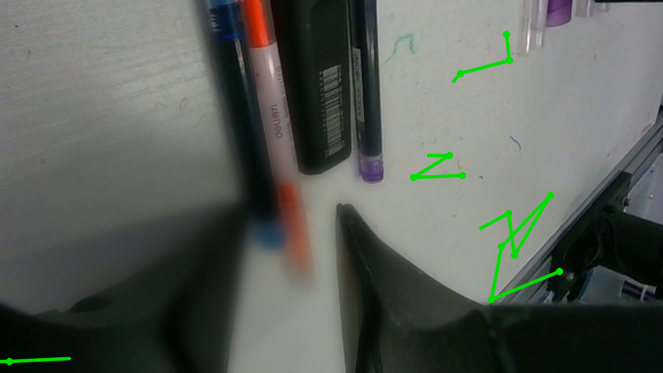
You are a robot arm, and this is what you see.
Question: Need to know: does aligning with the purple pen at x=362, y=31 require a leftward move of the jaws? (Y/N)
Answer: N

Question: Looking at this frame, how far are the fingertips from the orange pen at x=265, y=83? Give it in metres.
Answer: 0.044 m

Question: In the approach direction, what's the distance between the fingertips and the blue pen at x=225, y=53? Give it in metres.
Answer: 0.022 m

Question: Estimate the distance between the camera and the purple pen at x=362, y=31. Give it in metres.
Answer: 0.163 m

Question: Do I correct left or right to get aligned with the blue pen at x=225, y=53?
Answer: left

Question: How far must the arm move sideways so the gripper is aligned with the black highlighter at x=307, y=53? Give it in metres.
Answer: 0.005 m right

